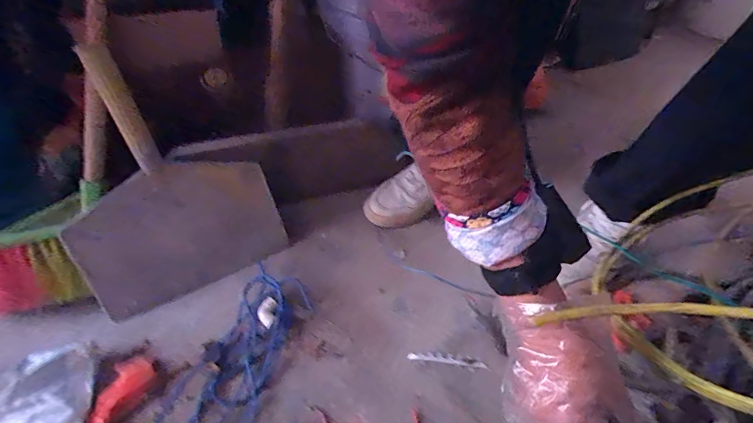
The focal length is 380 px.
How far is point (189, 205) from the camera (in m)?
0.48
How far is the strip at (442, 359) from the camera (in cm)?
49.4
